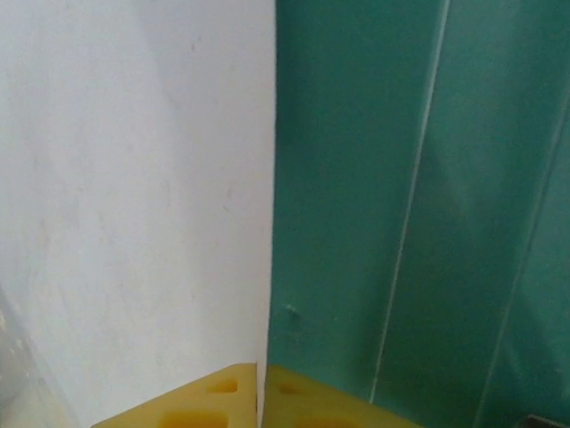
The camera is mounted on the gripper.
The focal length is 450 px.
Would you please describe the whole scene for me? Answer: This is a close-up view split between a pale, lightly marked surface on the left and a darker surface with lines running along it on the right. The tips of the gripper's fingers meet at the bottom of the view, where the edge of the pale surface comes down between them.
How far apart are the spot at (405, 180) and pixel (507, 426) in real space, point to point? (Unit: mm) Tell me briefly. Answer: Looks like 47 millimetres.
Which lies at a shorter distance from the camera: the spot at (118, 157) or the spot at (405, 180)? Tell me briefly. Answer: The spot at (405, 180) is the nearer one.
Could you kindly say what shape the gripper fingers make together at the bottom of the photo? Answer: Together they make a roughly triangular shape that points upwards.
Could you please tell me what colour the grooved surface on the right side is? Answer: The grooved surface on the right is dark green.
